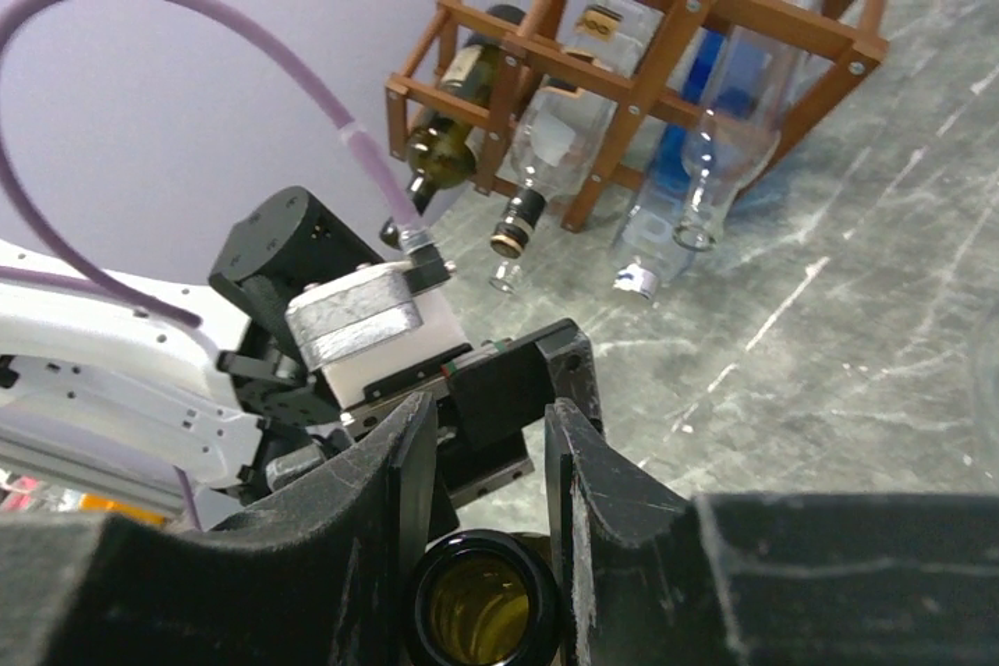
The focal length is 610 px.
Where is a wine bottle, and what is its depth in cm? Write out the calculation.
Position in the image: (484, 595)
Edge pixels: (406, 599), (559, 599)
Apparent span = 559 - 406 = 153 px
Physical span: about 2.7 cm
Distance = focal length * physical span / apparent span = 610 * 2.7 / 153 = 10.8 cm
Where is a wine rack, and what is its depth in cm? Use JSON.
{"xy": [853, 45], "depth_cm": 34.9}
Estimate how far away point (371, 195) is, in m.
0.820
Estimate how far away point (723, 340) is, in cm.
49.5
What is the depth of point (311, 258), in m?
0.278
